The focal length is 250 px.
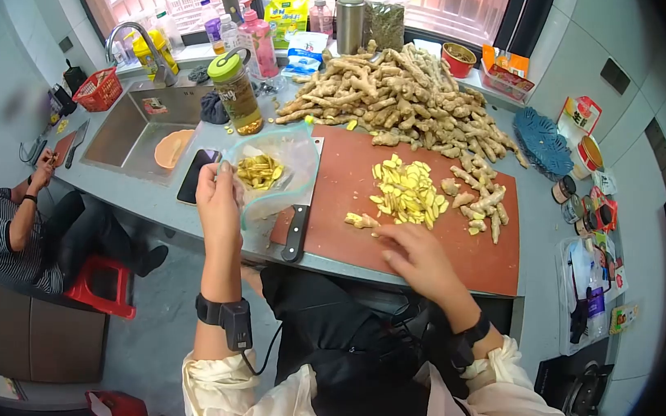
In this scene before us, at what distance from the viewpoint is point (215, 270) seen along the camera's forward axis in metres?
0.284

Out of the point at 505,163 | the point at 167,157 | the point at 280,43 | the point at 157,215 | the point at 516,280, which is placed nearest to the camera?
the point at 516,280

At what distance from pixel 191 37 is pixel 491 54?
1.162 m

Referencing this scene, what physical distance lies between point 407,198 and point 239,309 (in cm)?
36.2

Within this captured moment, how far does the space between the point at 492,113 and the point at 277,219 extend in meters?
0.718

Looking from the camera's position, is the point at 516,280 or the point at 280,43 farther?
the point at 280,43

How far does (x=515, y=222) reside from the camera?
0.468 metres

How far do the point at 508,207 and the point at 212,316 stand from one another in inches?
24.53

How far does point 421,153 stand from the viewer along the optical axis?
0.540m

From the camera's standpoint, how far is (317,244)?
1.517 ft

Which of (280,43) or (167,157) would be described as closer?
(280,43)

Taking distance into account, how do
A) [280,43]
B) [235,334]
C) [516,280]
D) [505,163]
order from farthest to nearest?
1. [280,43]
2. [505,163]
3. [516,280]
4. [235,334]

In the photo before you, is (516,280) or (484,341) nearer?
(484,341)

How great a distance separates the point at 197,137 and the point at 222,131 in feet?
0.253

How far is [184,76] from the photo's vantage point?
2.363 feet

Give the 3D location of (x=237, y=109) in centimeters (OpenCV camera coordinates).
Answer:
(-21.1, -21.8, 49.4)

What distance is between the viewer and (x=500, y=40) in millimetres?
553

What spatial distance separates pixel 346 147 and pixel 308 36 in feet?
1.389

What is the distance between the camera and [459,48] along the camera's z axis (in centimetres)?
61.8

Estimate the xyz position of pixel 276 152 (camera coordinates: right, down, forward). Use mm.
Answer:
(-122, -121, 524)

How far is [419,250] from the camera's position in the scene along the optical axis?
1.093ft

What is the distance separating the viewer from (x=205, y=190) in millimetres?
292

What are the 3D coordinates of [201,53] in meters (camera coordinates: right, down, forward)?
(-0.482, -0.576, 0.704)
